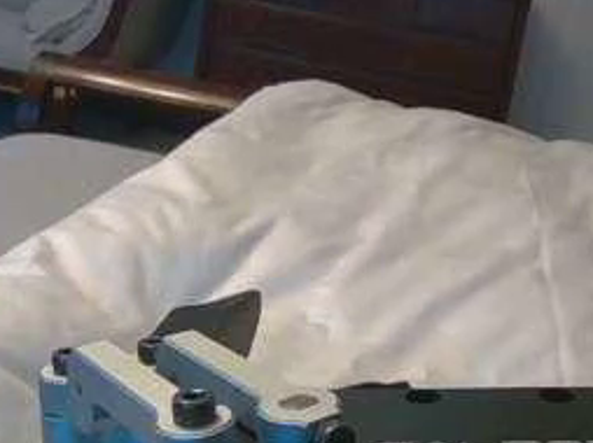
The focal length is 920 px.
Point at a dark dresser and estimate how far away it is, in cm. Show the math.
Pixel: (414, 33)
Endpoints: (206, 4), (518, 45)
Span in the image = √((518 − 206)² + (45 − 4)²) = 315 px
Physical span ≈ 113.8 cm
Depth = focal length × physical span ÷ span in the image = 920 × 113.8 ÷ 315 = 332.4 cm
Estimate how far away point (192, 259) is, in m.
0.818
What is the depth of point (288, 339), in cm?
74.7
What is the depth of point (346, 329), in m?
0.772
